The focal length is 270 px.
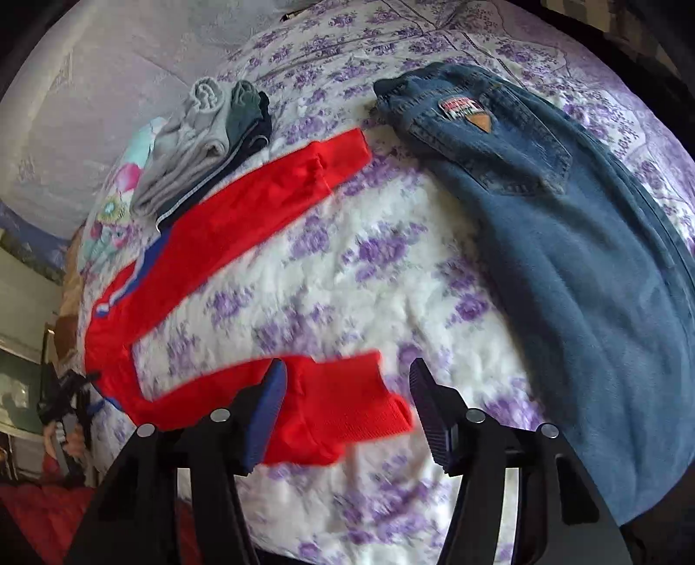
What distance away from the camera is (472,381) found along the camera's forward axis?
0.14 metres

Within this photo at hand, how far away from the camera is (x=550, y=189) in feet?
0.41

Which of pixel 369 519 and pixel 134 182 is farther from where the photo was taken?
pixel 134 182

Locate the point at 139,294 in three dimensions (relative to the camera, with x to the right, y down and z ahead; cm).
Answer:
(-35.9, -0.2, 35.4)

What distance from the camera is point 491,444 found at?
58mm

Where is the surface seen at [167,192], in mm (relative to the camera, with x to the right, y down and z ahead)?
(-290, -165, 333)

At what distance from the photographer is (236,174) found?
33.4 cm

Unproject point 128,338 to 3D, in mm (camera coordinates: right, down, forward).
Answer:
(-351, 68, 315)

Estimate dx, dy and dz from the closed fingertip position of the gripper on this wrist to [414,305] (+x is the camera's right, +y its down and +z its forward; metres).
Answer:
(0.043, -0.030, 0.045)

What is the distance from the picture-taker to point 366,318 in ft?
0.61

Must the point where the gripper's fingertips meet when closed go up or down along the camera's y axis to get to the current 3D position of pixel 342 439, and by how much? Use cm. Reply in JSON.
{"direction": "down", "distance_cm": 5.5}

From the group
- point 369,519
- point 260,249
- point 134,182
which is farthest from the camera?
point 134,182

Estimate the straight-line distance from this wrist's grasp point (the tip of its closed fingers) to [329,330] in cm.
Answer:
7.1

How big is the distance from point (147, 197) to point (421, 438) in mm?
489

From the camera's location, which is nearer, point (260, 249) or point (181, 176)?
point (260, 249)

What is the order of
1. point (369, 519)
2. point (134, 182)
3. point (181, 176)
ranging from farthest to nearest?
point (134, 182), point (181, 176), point (369, 519)

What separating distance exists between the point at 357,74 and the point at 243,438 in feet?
1.60

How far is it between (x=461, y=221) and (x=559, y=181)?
0.08m

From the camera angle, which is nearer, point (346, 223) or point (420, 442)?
point (420, 442)

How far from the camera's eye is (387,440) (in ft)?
0.49

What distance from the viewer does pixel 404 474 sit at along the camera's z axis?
0.445 feet

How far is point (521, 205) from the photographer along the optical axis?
14.1 cm

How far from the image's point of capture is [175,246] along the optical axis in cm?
33.7

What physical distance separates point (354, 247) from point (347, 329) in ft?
0.22

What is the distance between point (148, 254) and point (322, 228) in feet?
1.22

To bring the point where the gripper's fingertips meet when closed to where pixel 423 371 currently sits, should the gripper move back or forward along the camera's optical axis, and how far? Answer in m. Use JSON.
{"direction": "back", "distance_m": 0.027}

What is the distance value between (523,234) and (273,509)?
26.7cm
